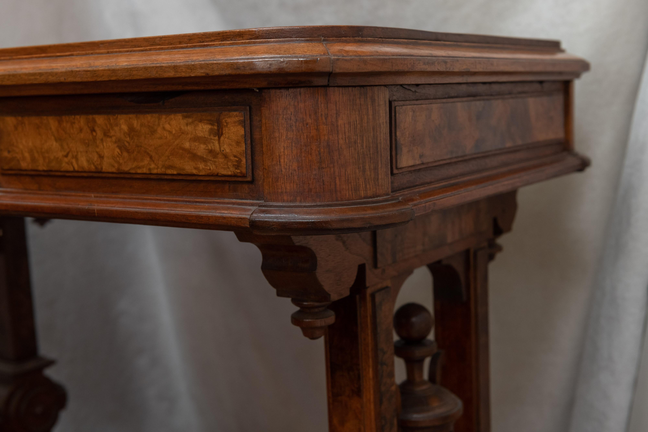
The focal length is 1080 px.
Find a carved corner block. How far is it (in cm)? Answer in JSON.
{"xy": [309, 273], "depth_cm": 109.3}
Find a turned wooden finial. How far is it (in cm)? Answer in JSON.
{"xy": [312, 317], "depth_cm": 112.1}
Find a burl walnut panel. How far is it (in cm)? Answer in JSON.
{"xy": [473, 126], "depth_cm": 125.0}
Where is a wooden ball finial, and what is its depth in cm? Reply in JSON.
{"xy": [413, 322], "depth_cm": 131.5}
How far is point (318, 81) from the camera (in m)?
1.018
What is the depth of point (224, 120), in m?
1.074
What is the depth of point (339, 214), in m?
1.030
